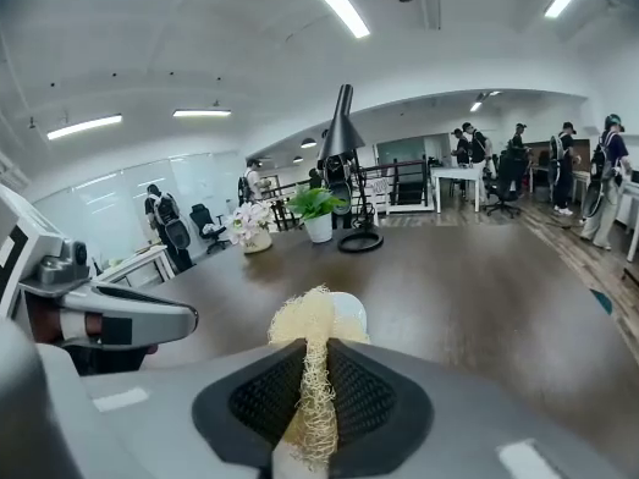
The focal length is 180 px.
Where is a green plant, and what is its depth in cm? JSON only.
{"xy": [308, 204], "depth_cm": 61.2}
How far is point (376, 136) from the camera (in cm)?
378.5
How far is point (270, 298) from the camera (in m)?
0.38
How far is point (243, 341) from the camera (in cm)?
27.1
